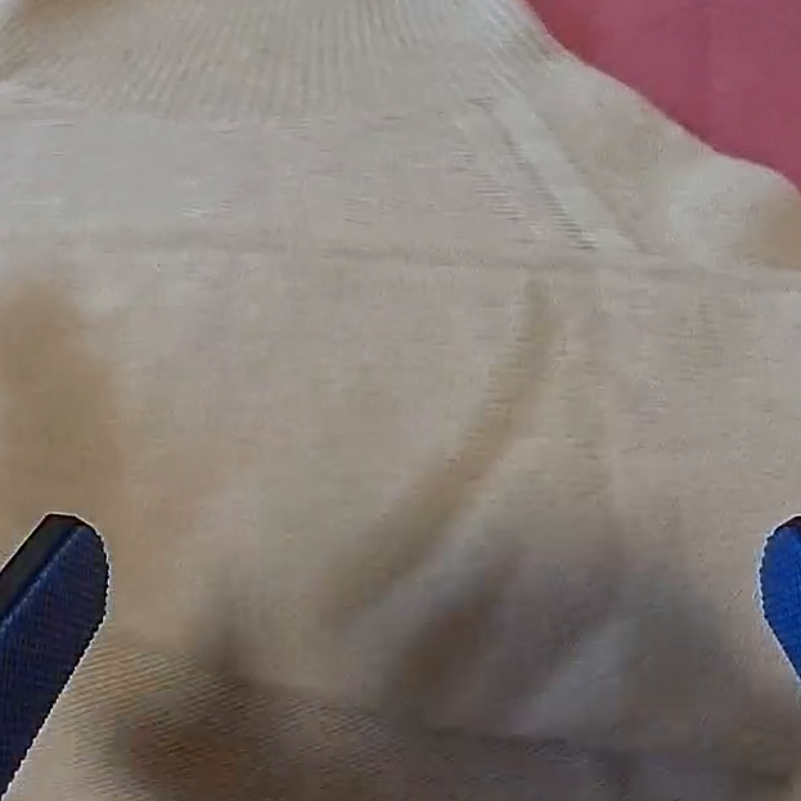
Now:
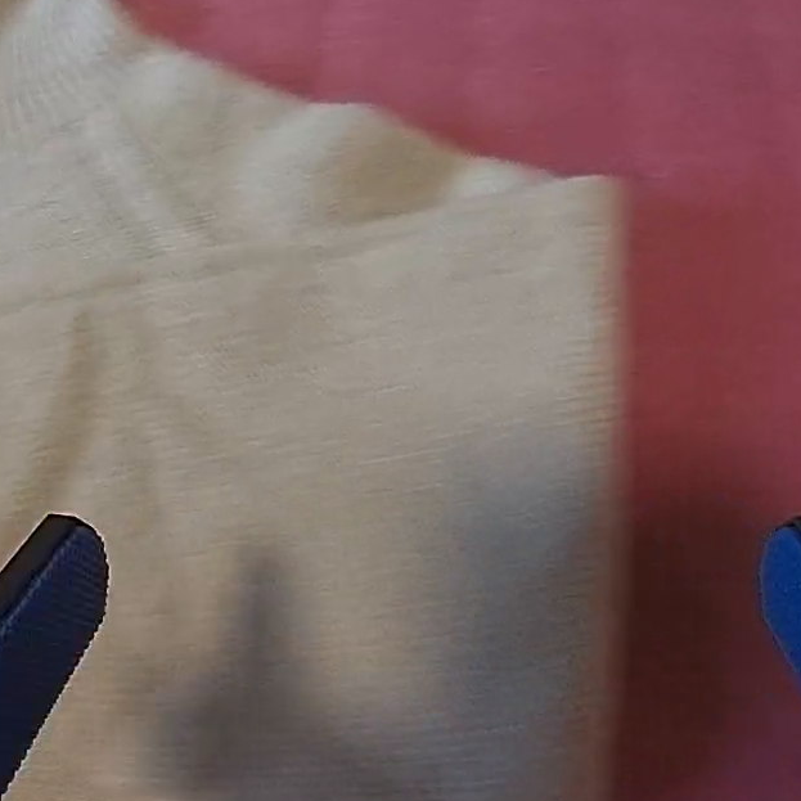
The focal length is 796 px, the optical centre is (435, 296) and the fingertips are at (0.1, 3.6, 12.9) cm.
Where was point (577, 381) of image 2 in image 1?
out of view
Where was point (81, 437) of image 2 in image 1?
[527, 397]
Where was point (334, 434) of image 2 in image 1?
[757, 436]
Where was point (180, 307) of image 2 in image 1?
[630, 301]
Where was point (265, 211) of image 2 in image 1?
[690, 236]
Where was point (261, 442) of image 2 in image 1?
[698, 432]
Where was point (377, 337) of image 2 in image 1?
[790, 364]
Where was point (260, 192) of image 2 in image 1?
[685, 218]
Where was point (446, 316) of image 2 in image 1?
out of view
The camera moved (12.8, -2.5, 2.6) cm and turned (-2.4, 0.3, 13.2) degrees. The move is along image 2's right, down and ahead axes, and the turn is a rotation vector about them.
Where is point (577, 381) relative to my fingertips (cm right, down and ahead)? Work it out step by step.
In image 1: out of view, so can't triangulate
Depth by eye ≈ 20.3 cm
Right of the camera = (x − centre x) × depth / focal length = (577 − 435) × 20.3 / 796 = 3.6 cm
Down from the camera = (y − centre y) × depth / focal length = (381 − 296) × 20.3 / 796 = 2.2 cm
Offset = (right, down, depth) − fingertips = (3.6, 2.2, 20.3) − (0.1, 3.6, 12.9) = (3.5, -1.4, 7.4) cm
Between the fingers? no
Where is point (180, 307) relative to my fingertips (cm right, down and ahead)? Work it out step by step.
In image 1: (630, 301)
Lens distortion: small
Corrected for the turn = (630, 301) rotated by (2.4, -0.3, -13.2) degrees = (618, 224)
Parallax in x = 618 − 180 = 438 px
Pixels from centre = 618 − 435 = 183 px
Depth = (focal length × move right − pixels from centre × move ahead) / parallax = (796 × 12.8 − 183 × 2.6) / 438 = (10188.8 − 475.8) / 438 = 9713 / 438 = 22.2 cm
Right of the camera ≈ -7.4 cm
Down from the camera ≈ 0.3 cm
Offset = (right, down, depth) − fingertips = (-7.4, 0.3, 22.2) − (0.1, 3.6, 12.9) = (-7.5, -3.3, 9.3) cm
Between the fingers? no
